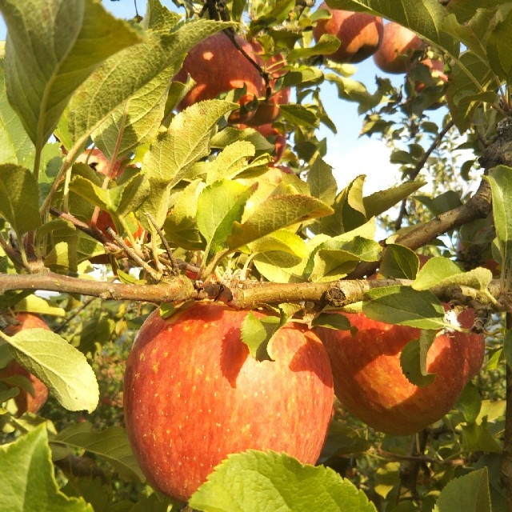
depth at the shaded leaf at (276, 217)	35.8 centimeters
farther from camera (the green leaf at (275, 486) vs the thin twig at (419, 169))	the thin twig
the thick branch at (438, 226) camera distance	48.4 centimeters
